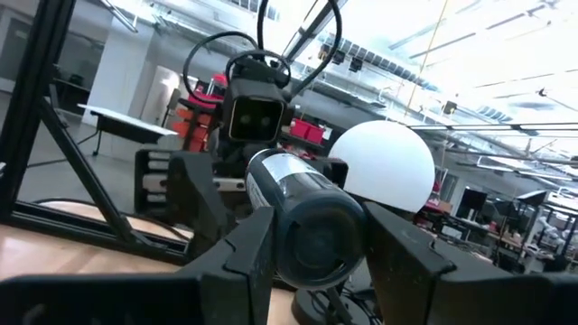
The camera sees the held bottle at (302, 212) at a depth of 0.1 metres.
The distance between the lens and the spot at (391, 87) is 4.9 metres.
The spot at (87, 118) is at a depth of 4.4 metres.
